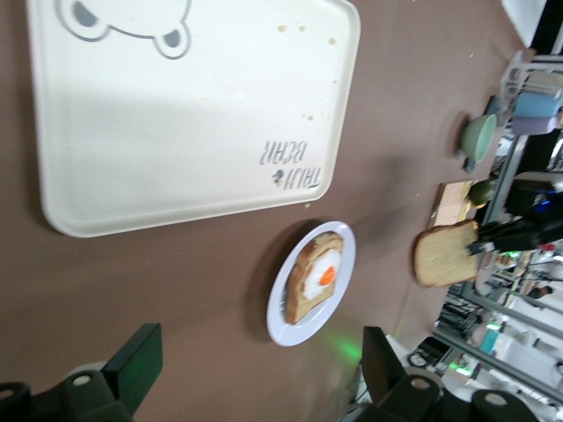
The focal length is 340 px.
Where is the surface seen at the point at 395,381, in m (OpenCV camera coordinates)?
(0.037, 0.056, 0.113)

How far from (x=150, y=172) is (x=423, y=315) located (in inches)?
49.34

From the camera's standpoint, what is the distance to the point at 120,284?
33.7cm

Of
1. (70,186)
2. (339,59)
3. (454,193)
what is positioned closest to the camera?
(70,186)

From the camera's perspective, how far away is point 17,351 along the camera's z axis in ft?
0.94

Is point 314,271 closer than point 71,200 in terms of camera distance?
No

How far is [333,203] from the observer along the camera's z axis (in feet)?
1.91

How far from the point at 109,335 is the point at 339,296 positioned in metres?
0.40

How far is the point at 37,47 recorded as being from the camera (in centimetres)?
23.3

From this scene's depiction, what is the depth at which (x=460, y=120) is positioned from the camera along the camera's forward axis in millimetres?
913

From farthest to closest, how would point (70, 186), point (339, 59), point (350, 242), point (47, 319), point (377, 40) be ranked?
1. point (350, 242)
2. point (377, 40)
3. point (339, 59)
4. point (47, 319)
5. point (70, 186)

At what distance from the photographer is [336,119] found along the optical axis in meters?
0.50

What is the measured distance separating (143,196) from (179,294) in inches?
5.26

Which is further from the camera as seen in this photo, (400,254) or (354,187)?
(400,254)

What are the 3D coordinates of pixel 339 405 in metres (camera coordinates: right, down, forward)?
(0.154, 0.526, 0.933)

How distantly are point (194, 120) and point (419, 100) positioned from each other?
52.8 cm

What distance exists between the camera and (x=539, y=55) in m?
1.16

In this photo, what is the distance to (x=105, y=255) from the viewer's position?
12.42 inches

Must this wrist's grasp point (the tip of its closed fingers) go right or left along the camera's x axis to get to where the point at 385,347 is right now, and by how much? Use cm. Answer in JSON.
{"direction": "right", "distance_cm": 4.9}

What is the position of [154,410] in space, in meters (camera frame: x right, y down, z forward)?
(-0.163, 0.245, 0.423)

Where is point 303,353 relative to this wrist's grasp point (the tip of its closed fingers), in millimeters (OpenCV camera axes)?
(48, 214, 511)

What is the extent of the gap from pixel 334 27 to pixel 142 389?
454 millimetres

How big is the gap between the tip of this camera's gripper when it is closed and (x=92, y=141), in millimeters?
220

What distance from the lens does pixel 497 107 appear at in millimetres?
1085

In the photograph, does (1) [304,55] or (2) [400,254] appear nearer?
(1) [304,55]

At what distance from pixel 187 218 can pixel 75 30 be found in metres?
0.19

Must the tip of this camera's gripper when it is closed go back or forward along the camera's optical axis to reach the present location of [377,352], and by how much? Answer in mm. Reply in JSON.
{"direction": "back", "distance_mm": 38}
